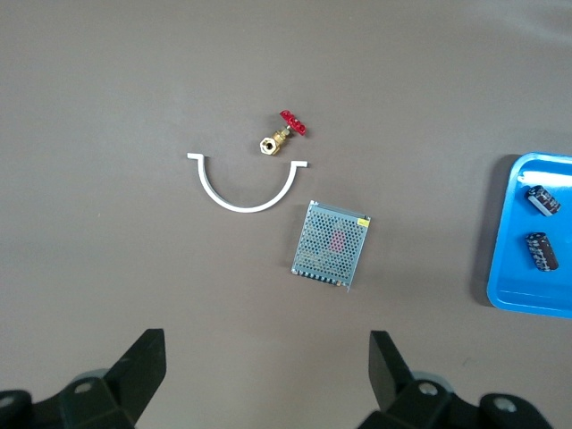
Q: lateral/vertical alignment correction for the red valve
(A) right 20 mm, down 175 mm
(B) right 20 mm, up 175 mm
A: B
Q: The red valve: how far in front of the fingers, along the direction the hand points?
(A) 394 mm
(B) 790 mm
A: A
